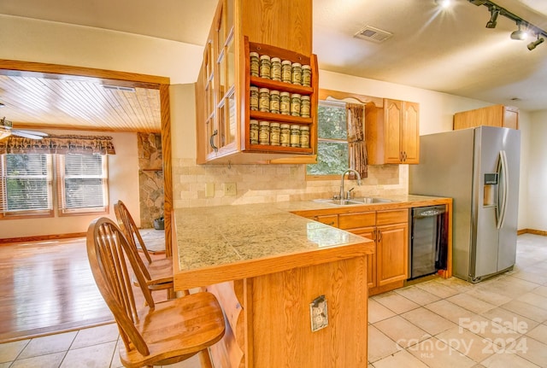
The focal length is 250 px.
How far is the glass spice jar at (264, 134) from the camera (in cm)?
117.2
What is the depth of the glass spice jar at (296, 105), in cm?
123.6
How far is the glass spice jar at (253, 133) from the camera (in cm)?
115.0
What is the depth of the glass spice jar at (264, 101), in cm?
116.5
